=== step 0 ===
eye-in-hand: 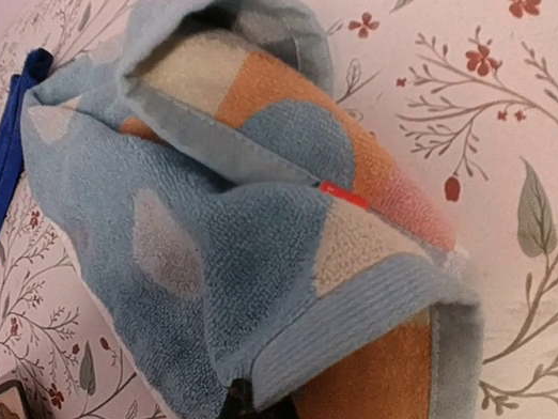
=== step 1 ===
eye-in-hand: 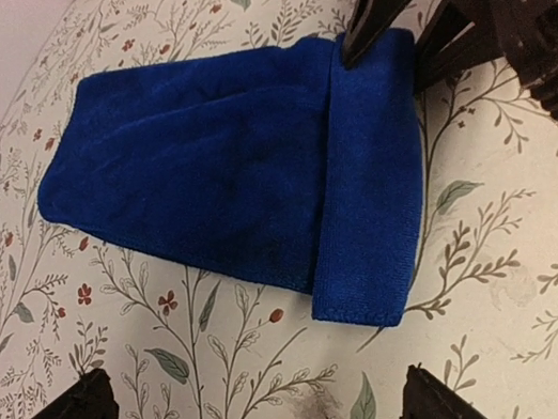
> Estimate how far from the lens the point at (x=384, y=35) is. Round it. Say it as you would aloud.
Eighteen centimetres.
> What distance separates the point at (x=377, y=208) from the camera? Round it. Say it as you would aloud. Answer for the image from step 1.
Fifteen centimetres.
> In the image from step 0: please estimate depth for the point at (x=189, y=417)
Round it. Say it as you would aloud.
Thirteen centimetres.
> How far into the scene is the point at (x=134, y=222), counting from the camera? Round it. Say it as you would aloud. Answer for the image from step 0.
Fifteen centimetres.
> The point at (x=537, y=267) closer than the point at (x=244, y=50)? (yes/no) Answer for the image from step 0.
Yes.
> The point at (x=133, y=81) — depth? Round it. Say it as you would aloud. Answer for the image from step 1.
Twenty-six centimetres.
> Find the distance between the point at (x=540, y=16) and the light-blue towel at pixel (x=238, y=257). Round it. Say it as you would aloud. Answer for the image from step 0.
Fourteen centimetres.
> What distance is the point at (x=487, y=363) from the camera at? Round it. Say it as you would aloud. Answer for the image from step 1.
Thirteen centimetres.
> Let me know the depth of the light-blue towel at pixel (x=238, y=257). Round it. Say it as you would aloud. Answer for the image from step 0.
Eleven centimetres.
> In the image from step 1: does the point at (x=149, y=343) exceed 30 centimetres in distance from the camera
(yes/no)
No.
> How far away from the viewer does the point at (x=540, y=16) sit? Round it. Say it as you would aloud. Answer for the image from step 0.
Ten centimetres.
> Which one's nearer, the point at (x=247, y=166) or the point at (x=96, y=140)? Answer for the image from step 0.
The point at (x=247, y=166).
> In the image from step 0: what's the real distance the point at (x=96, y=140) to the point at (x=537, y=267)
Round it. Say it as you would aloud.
Twenty centimetres.
